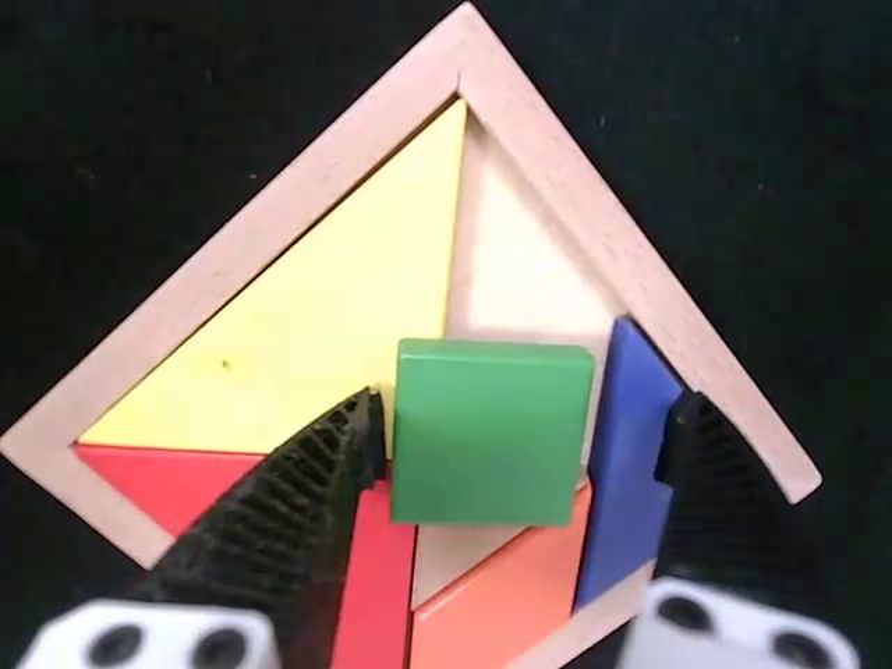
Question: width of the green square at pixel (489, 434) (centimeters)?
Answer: Something like 3.5 centimeters.

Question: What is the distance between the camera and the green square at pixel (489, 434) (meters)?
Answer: Maybe 0.117 meters.

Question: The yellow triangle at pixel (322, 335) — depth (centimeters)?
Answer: The yellow triangle at pixel (322, 335) sits about 12.5 centimeters away.

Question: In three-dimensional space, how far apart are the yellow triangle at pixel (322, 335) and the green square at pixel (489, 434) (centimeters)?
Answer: Looks like 3.8 centimeters.

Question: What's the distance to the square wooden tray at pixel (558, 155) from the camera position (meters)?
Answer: The square wooden tray at pixel (558, 155) sits about 0.118 meters away.

